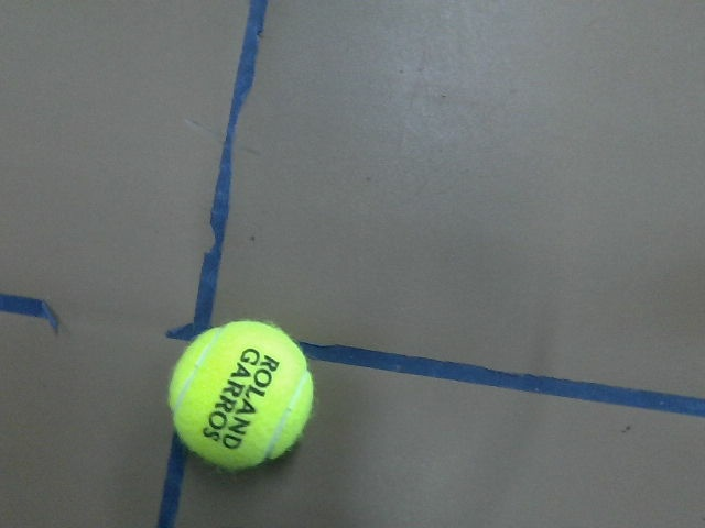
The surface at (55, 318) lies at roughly 0.29 metres from the camera.
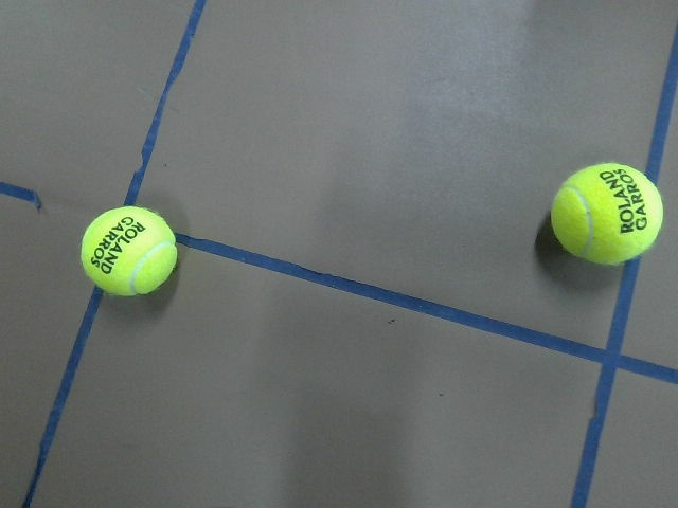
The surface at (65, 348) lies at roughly 0.41 metres from the camera.
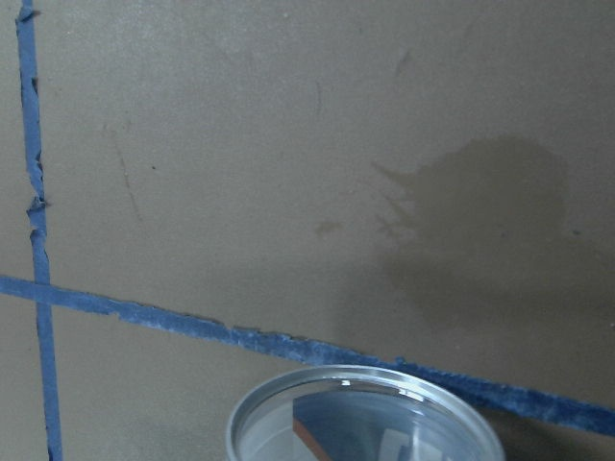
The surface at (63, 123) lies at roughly 0.19 metres from the camera.
